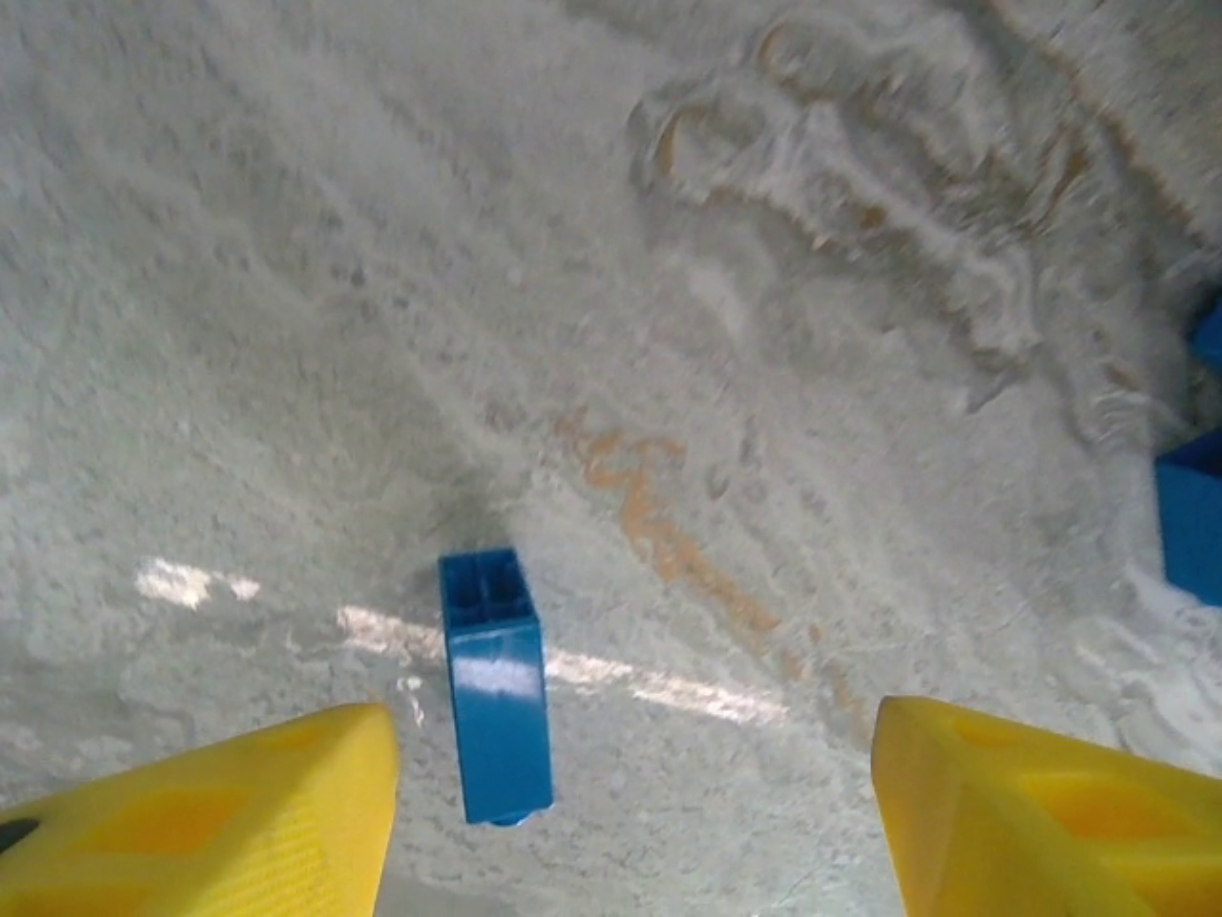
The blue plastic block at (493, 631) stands 0.030 meters high.
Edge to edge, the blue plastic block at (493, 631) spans 0.015 meters.
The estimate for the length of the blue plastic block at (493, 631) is 0.049 meters.
